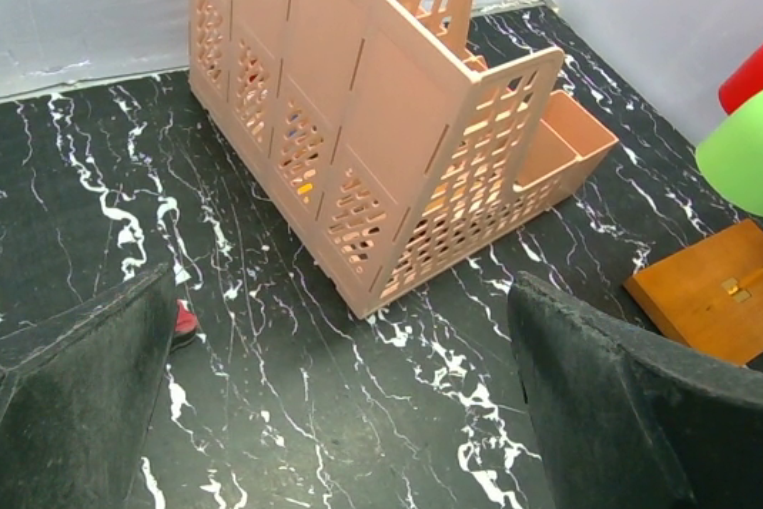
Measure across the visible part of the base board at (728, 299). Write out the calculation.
Actual span ≈ 12.0 cm
Edges: (693, 245), (762, 351)
Span in pixels = √((762 − 693)² + (351 − 245)²) = 126 px
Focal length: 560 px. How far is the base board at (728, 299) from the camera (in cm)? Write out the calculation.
Distance = focal length × actual span / span in pixels = 560 × 12.0 / 126 = 53.3 cm
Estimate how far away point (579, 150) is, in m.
0.604
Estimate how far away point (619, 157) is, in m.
0.692
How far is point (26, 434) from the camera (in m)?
0.080
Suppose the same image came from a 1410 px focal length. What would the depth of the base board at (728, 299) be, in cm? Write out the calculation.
Distance = focal length × actual span / span in pixels = 1410 × 12.0 / 126 = 134.3 cm
